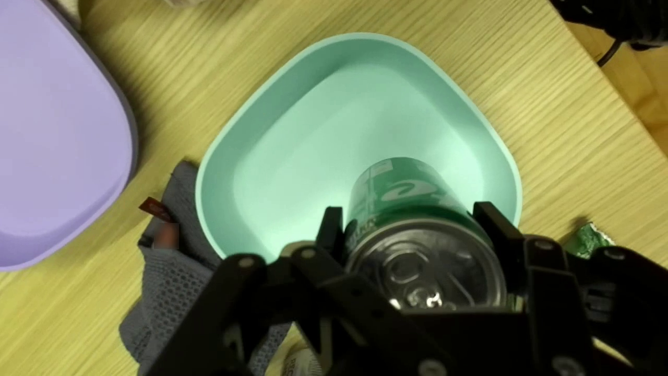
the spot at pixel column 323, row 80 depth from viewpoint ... 24.8cm.
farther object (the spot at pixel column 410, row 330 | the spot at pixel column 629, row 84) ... The spot at pixel column 629, row 84.
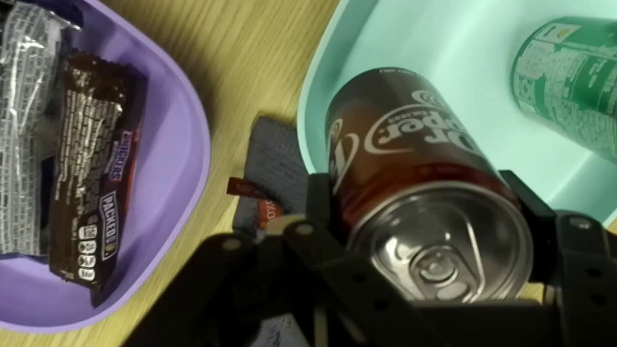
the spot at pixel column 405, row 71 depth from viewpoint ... 19.8cm.
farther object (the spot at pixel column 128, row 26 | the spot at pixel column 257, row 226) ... The spot at pixel column 257, row 226.
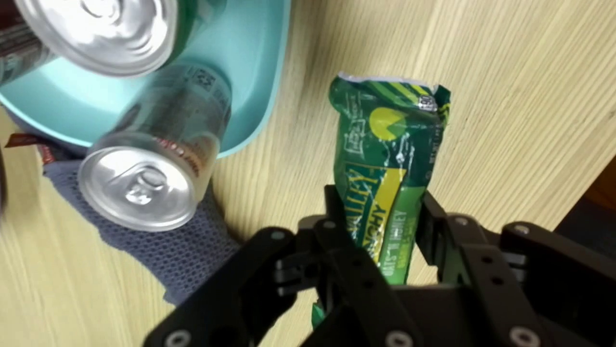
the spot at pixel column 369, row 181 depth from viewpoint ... 14.1cm.
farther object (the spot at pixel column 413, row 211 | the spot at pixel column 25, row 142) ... The spot at pixel column 25, row 142.
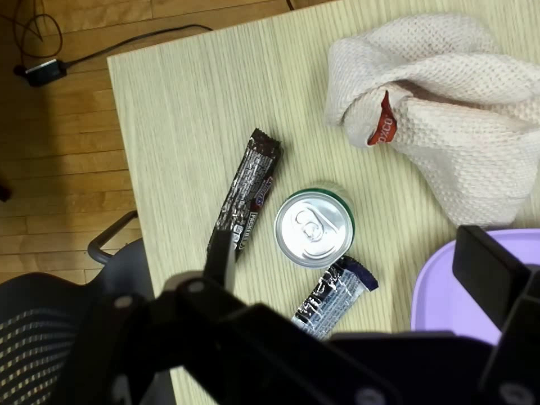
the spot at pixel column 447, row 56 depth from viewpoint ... 27.2cm.
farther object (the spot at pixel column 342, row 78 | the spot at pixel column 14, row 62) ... The spot at pixel column 14, row 62.
